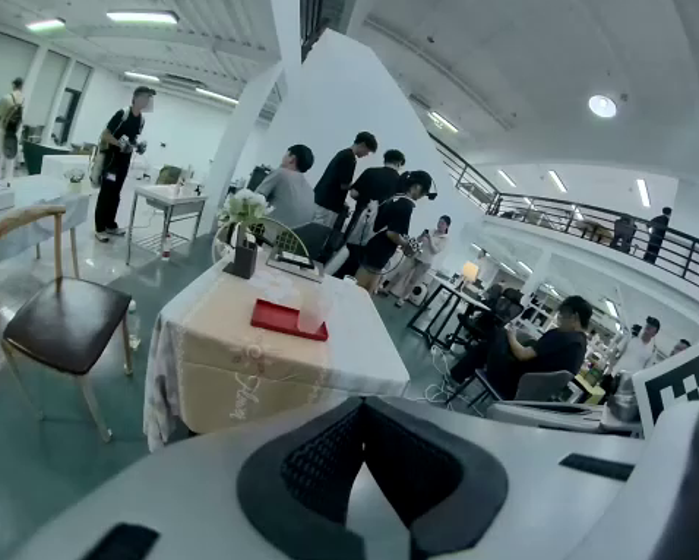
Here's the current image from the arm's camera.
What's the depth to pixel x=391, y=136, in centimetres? Roughly 327.6 centimetres
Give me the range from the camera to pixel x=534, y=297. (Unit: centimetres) Roughly 388.0 centimetres
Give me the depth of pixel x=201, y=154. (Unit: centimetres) Roughly 362.4 centimetres
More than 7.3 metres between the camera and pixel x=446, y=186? No
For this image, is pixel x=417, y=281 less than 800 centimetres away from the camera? Yes
